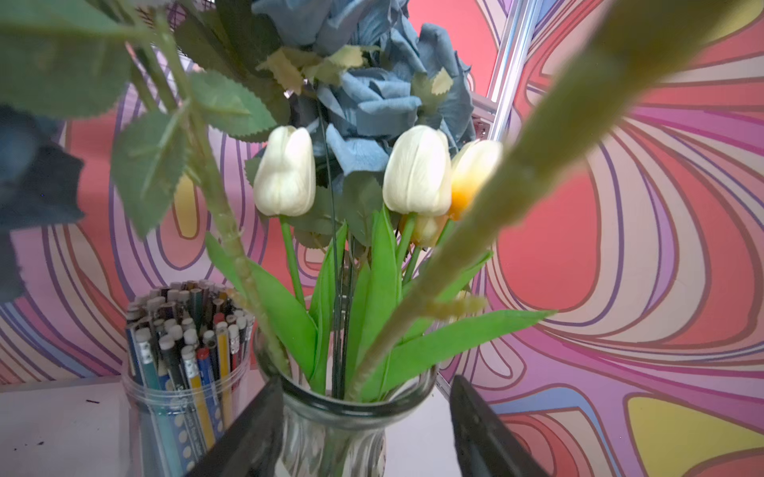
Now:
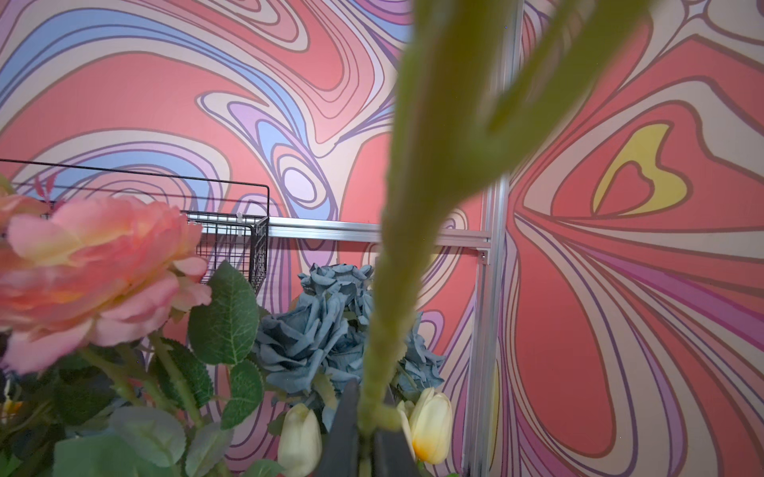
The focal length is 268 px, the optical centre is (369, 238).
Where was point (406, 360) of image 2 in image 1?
[441, 117]
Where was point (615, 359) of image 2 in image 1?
[619, 211]
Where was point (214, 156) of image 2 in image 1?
out of view
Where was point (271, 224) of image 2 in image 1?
out of view
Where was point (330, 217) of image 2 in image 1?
hidden
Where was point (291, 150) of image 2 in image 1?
out of view
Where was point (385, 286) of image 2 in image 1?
moved
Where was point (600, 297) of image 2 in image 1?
[617, 151]
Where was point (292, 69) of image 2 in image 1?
out of view
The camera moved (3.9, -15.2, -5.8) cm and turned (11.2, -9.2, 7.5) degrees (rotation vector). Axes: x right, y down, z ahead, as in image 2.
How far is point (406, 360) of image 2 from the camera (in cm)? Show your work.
In image 1: (441, 117)
Lens distortion: small, but non-square pixels can throw off triangulation
Depth by eye ≈ 23.8 cm
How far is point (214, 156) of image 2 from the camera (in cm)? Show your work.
In image 1: out of view, so can't triangulate
Depth by eye ≈ 44.4 cm
